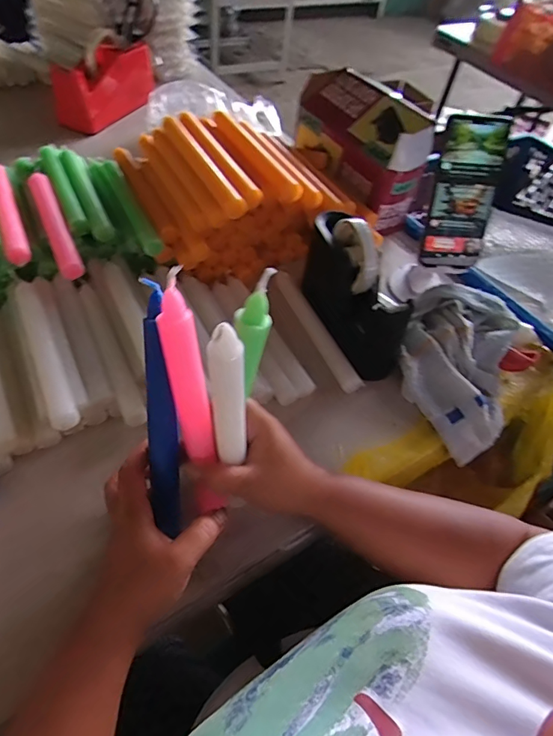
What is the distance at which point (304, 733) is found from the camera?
22.5 cm

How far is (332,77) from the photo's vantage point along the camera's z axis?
70.7 cm

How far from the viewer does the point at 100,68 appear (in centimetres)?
80.4

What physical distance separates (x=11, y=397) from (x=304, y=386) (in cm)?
28.8

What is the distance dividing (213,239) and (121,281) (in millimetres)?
134

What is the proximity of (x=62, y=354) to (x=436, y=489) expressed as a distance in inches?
18.73

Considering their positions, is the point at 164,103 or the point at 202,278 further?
the point at 164,103

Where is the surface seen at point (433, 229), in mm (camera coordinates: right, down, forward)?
(187, -166, 538)

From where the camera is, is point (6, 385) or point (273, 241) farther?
point (273, 241)

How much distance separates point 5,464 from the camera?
0.405m

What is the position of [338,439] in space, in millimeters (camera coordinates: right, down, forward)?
(64, 74, 468)

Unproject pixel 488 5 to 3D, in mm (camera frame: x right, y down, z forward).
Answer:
(656, -1120, 1389)

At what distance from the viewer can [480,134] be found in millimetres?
493

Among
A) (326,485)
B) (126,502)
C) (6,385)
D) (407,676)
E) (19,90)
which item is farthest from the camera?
(19,90)

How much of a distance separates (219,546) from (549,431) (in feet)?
1.469

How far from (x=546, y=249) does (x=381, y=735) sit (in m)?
0.744

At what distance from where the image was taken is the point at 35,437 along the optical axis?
1.370 ft

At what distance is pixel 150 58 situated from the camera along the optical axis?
0.919 metres

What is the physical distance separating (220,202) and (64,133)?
514mm

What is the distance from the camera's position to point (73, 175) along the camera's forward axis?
1.931 ft

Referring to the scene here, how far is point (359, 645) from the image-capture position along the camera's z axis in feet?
0.859

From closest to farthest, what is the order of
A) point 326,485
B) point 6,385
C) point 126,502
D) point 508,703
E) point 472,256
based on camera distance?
point 508,703, point 126,502, point 326,485, point 6,385, point 472,256

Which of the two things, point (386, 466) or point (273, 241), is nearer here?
point (386, 466)
